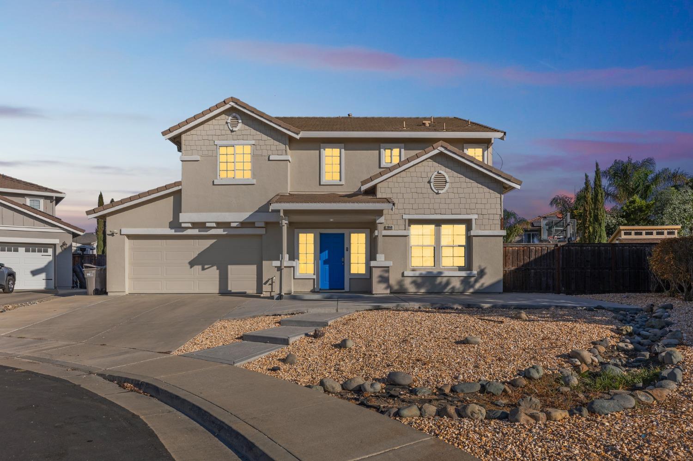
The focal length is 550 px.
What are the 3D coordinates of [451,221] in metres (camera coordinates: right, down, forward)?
(3.65, -0.31, 19.16)

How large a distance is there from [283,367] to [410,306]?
6272mm

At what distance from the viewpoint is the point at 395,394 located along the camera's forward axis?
739cm

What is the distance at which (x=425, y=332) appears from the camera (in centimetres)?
1054

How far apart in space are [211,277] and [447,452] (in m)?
15.7

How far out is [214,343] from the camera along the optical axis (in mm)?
11195

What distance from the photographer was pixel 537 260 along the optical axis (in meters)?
20.1

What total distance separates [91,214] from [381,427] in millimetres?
16605

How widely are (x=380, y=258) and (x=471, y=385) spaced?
10934 mm

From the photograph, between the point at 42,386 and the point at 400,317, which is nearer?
the point at 42,386

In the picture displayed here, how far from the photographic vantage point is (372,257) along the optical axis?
19.2m

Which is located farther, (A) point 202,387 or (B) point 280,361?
(B) point 280,361

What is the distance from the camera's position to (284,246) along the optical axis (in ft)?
59.8

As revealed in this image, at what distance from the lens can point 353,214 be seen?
18156mm

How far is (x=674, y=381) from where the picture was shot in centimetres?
736

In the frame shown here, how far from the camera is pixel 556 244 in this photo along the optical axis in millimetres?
20078

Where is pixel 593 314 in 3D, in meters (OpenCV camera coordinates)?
(6.11, 2.06, 13.60)

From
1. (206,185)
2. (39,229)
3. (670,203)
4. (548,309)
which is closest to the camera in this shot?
(548,309)

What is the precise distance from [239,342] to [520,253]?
489 inches

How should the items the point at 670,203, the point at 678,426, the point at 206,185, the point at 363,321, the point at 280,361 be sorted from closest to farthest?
the point at 678,426 → the point at 280,361 → the point at 363,321 → the point at 206,185 → the point at 670,203

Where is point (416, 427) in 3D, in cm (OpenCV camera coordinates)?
(76, 213, 595)

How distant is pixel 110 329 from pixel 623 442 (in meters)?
11.7
